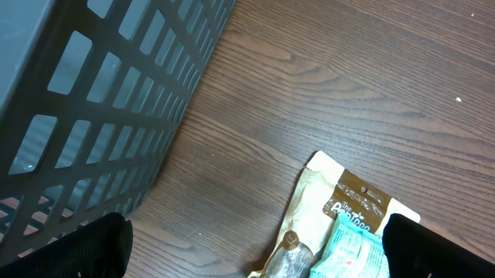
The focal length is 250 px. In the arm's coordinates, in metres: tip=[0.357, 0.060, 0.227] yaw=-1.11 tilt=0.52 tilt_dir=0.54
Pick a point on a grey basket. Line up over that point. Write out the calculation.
Grey basket: at (131, 33)
Going straight down, the gripper lands at: (256, 176)
Error right in the image ~ -0.069 m
Error up in the image ~ 0.097 m
Image right, in the arm's axes = (cos(yaw), sin(yaw)) = (cos(-1.11), sin(-1.11)) = (0.445, -0.896)
Image up, in the arm's axes = (-sin(yaw), cos(yaw)) = (0.896, 0.445)
Move = error right * image right + error up * image up = -0.069 * (0.445, -0.896) + 0.097 * (0.896, 0.445) = (0.056, 0.105) m
Goal = tip + move = (0.357, 0.060) + (0.056, 0.105) = (0.413, 0.165) m
Distance to move = sqrt(0.056**2 + 0.105**2) = 0.119 m
Lined up already (within 0.02 m)? 0.119 >= 0.02, so no
